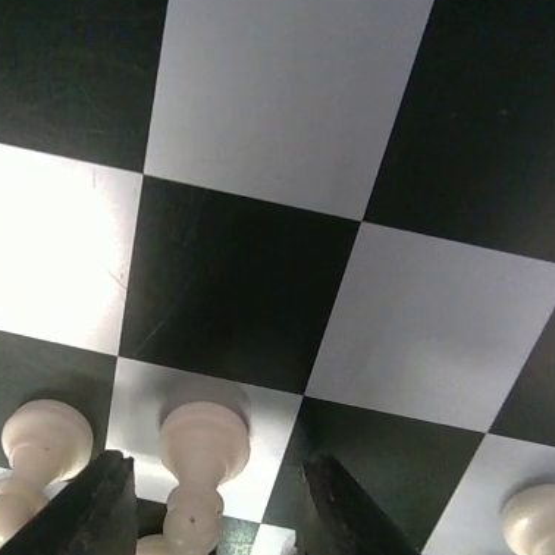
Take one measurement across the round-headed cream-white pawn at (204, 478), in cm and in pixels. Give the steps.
True size ≈ 2.4 cm
Endpoints: (204, 403), (204, 554)
Size in pixels = 554 - 403 = 151 px
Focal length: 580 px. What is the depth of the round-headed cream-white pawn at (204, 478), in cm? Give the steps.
Depth = focal length · true size / size in pixels = 580 · 2.4 / 151 = 9.2 cm
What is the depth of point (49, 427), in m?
0.097
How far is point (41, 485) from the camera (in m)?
0.092
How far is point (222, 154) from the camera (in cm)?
7.9
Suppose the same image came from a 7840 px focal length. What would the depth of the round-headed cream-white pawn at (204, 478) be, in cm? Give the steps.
Depth = focal length · true size / size in pixels = 7840 · 2.4 / 151 = 124.6 cm
